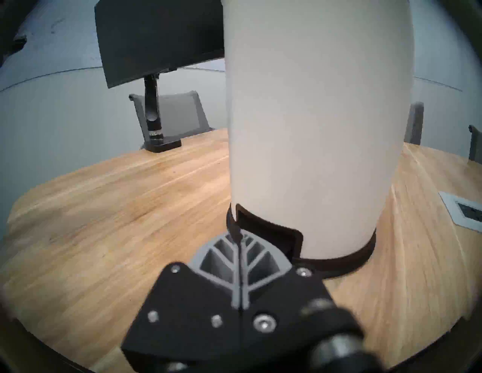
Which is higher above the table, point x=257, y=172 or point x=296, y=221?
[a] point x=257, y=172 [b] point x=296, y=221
a
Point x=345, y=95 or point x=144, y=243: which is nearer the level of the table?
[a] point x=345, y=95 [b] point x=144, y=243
b
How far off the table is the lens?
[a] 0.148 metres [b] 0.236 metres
a
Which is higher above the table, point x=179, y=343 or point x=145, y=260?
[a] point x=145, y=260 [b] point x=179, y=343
b
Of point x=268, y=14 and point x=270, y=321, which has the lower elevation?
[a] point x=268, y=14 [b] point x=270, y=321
b
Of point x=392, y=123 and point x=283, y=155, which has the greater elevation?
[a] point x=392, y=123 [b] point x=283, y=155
a
